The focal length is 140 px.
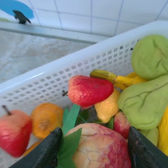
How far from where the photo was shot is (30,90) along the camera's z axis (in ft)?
0.719

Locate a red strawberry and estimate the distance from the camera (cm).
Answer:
(89, 90), 20.3 cm

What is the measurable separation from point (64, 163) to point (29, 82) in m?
0.151

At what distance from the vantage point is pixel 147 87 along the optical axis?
0.186m

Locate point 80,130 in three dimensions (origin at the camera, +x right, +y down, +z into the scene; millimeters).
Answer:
(-2, 28, 85)

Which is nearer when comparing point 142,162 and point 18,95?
point 142,162

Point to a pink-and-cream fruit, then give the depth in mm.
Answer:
[101, 151], 77 mm

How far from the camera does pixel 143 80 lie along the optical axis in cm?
21.3

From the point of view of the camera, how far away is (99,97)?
0.679 feet

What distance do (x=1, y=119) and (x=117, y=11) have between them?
282mm

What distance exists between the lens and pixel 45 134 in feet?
0.691

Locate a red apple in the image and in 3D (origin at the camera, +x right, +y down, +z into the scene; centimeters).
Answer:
(11, 131), at (-10.0, 6.6, 19.7)

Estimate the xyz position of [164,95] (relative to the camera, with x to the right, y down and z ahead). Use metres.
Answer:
(0.105, 0.015, 0.175)

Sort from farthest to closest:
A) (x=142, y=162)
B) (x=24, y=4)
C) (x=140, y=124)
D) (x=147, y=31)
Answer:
(x=24, y=4), (x=147, y=31), (x=140, y=124), (x=142, y=162)

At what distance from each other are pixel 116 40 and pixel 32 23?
10.75 inches

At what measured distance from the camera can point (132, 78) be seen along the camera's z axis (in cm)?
22.8

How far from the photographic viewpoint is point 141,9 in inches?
10.06

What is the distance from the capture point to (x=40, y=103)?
260 mm

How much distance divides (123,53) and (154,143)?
144 mm

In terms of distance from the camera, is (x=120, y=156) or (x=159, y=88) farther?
(x=159, y=88)
